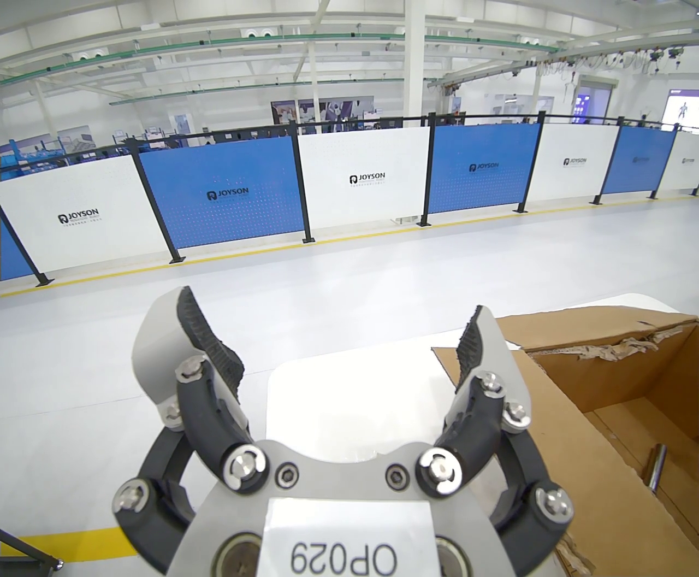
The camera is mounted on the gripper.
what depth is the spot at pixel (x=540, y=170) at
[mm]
3016
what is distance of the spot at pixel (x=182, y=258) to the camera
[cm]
270
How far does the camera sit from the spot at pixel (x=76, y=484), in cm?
91
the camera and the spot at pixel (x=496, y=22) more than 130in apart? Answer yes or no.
yes
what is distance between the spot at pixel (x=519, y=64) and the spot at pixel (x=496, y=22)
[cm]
211
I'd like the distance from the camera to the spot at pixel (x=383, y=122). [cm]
285
